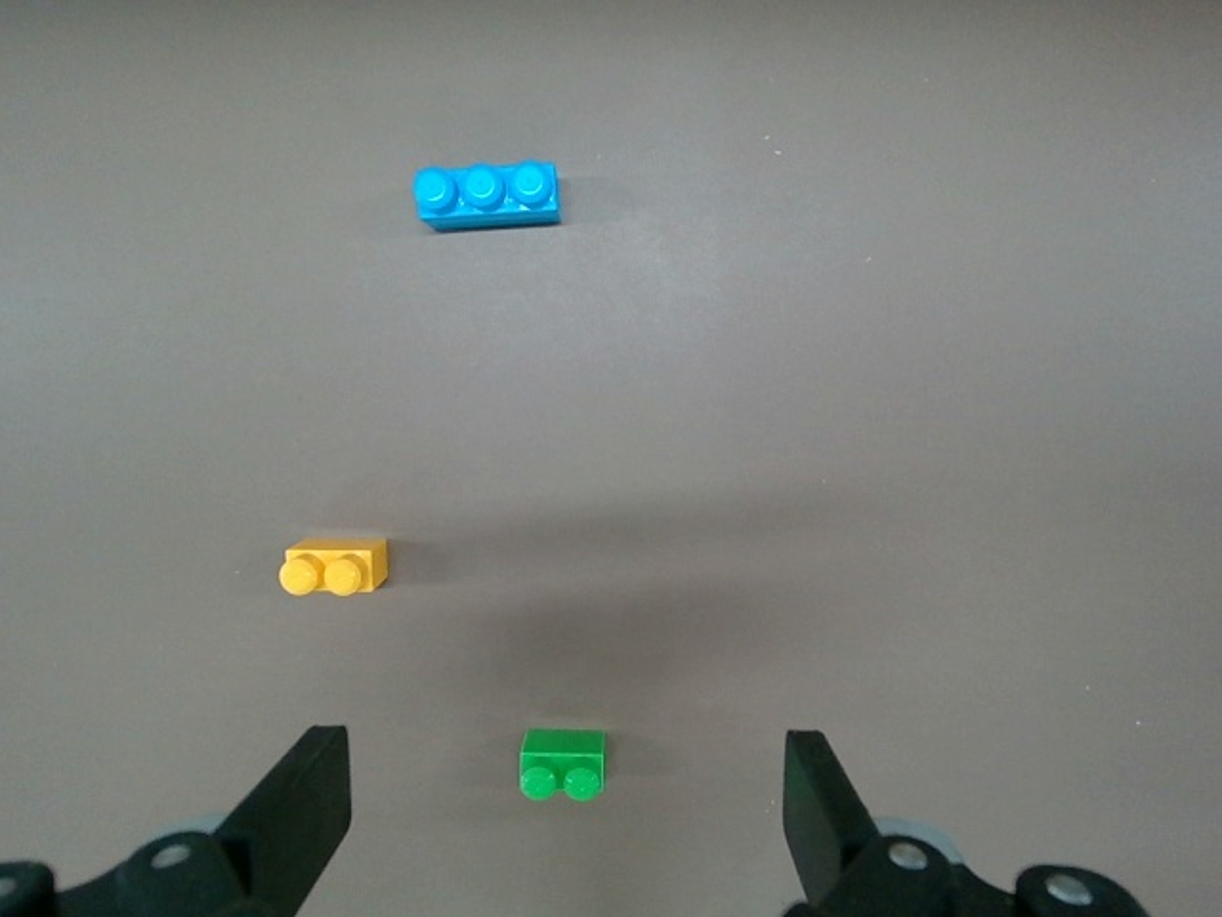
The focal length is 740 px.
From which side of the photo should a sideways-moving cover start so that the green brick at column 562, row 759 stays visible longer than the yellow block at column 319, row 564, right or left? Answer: left
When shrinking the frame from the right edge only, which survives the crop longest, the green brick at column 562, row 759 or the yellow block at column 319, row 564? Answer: the yellow block
